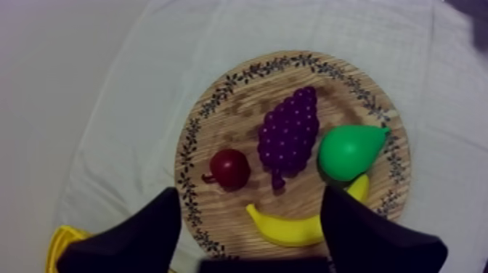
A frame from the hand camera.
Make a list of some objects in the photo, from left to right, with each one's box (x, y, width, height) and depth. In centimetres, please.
1. yellow plastic object: [46, 226, 44, 47]; 35.8 cm
2. white cloth: [57, 0, 431, 272]; 34.1 cm
3. round wooden board: [175, 51, 235, 207]; 41.2 cm
4. red toy apple: [202, 149, 49, 40]; 35.1 cm
5. yellow toy banana: [246, 174, 123, 73]; 32.5 cm
6. purple toy grapes: [258, 86, 62, 104]; 32.6 cm
7. green toy pear: [318, 125, 72, 57]; 29.5 cm
8. yellow plastic object: [347, 174, 23, 29]; 30.8 cm

